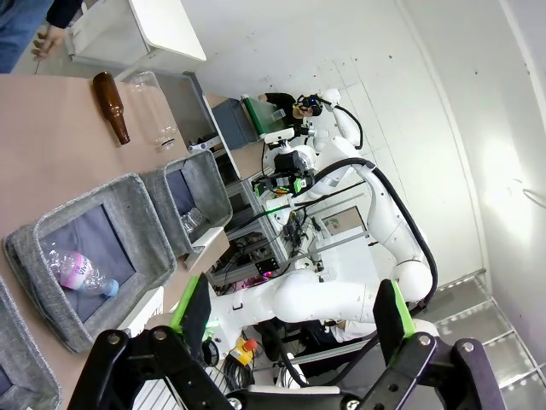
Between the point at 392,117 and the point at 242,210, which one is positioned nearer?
the point at 242,210

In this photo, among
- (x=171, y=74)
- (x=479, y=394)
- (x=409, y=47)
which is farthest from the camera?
(x=171, y=74)

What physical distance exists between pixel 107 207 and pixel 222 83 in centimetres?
284.0

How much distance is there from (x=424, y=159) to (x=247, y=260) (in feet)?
6.36

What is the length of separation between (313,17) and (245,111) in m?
1.48

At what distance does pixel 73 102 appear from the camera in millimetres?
571

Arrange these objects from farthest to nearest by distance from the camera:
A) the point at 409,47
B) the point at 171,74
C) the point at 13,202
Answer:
the point at 171,74, the point at 409,47, the point at 13,202

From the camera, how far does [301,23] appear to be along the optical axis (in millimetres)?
2628

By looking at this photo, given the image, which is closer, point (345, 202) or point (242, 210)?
point (242, 210)

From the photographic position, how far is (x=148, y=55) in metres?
1.21

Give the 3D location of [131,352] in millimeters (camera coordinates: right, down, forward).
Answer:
(-50, 50, 93)

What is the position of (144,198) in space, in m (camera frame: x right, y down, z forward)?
(-0.252, -0.022, 0.574)

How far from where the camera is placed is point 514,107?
1.57 metres

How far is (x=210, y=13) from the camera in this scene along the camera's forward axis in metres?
2.70

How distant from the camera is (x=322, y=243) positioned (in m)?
1.99

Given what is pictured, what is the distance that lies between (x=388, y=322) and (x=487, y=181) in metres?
2.91

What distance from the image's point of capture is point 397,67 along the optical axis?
257.9 cm

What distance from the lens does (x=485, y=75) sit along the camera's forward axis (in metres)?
1.74

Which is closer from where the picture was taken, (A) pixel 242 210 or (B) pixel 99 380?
(B) pixel 99 380

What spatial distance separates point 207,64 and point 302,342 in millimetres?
2995

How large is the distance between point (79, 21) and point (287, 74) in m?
2.01

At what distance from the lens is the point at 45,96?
1.615 feet

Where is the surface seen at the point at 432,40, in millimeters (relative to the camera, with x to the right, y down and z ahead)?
(1445, -1532, 2253)
